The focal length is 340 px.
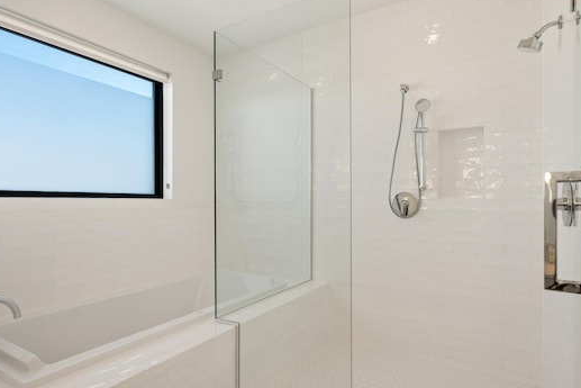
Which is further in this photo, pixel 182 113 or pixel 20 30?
pixel 182 113

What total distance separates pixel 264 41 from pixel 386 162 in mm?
1272

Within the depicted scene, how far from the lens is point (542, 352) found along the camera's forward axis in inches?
85.6

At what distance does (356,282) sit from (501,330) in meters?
1.00

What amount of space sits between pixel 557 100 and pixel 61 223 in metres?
3.03

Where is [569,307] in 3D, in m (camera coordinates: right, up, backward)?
(1.17, -0.48, -1.49)

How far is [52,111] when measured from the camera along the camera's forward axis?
2.36 meters

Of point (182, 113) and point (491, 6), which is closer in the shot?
point (491, 6)

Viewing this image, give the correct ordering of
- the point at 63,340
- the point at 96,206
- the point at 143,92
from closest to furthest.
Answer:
the point at 63,340 → the point at 96,206 → the point at 143,92

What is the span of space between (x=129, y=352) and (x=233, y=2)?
2410mm

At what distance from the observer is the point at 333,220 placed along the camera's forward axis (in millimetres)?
1883

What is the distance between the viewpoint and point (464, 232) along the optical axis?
243 centimetres

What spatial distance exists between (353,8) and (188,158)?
1876mm

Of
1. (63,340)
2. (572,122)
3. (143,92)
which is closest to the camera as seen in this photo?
(572,122)

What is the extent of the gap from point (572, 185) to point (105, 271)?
2.71 meters

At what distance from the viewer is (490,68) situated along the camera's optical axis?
7.77 ft

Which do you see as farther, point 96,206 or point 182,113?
point 182,113

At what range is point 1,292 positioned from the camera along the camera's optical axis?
6.28 feet

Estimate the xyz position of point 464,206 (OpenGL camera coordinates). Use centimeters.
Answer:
(119, -9, -243)

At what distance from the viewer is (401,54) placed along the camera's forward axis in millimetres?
2664

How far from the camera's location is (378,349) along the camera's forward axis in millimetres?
2685

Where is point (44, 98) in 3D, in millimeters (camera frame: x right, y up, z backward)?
(-1697, 657, -2314)

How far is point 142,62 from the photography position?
9.17 feet
